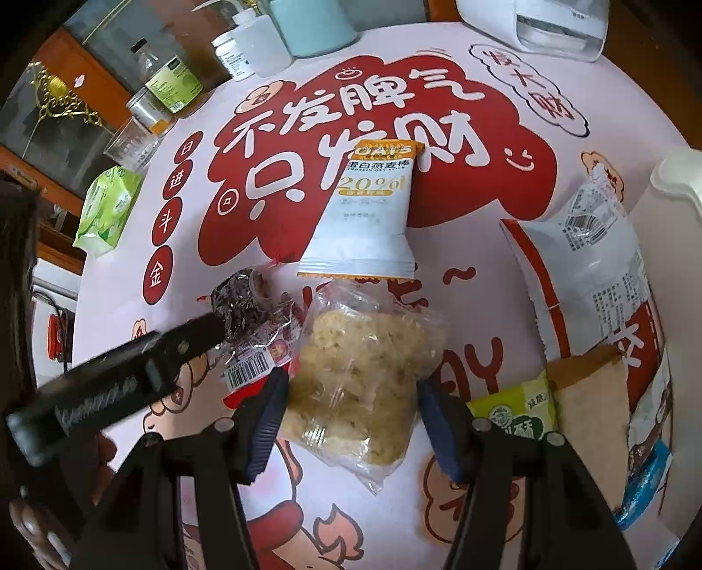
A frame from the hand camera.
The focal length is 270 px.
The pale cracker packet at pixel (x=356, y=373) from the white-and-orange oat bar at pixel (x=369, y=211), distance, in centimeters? I'd say 7.9 centimeters.
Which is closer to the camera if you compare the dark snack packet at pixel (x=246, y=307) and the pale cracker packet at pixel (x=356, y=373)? Should be the pale cracker packet.
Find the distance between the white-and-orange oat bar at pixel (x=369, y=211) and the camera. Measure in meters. Roughly 0.131 meters.
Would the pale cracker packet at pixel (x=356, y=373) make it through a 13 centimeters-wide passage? Yes
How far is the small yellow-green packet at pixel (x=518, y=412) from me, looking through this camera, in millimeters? 106 millimeters or so.
